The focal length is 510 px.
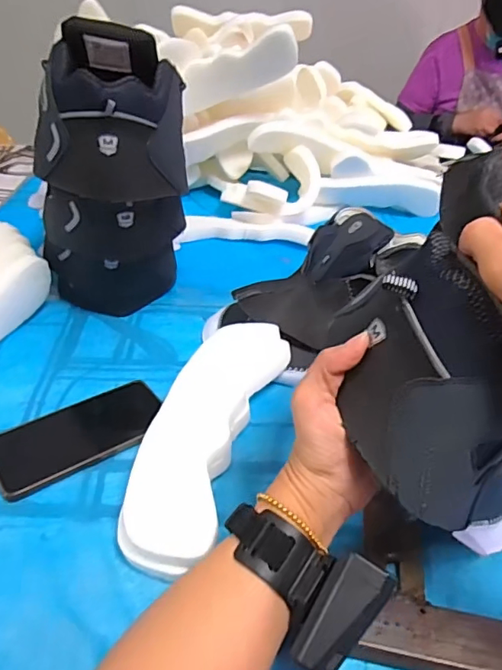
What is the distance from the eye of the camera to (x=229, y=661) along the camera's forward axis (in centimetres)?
28.6

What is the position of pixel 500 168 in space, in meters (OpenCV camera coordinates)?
(0.150, -0.100, 0.307)

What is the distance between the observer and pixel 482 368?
27.5 cm

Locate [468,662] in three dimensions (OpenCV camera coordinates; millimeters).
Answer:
(141, 212, 330)

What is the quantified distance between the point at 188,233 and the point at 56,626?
1.992ft

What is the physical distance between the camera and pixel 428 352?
0.285m

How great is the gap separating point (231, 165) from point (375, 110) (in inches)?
12.60

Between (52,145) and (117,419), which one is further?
(117,419)

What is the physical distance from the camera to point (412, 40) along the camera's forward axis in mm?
2181

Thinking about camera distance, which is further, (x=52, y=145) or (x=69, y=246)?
(x=69, y=246)

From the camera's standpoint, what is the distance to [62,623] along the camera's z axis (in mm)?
347

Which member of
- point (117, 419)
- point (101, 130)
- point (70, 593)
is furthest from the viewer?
point (117, 419)

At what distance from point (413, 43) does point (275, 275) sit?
1946mm

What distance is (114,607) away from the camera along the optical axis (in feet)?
1.175

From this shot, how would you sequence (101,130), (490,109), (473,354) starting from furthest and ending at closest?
(490,109) → (101,130) → (473,354)

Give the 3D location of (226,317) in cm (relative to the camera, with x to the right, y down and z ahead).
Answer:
(-3.1, -2.3, 65.4)

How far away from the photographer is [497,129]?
145.2 cm

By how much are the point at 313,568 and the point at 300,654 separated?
1.80 inches

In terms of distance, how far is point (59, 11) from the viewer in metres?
1.526

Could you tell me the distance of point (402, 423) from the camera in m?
0.295

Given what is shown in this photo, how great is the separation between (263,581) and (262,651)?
39 millimetres

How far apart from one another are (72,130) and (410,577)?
489mm
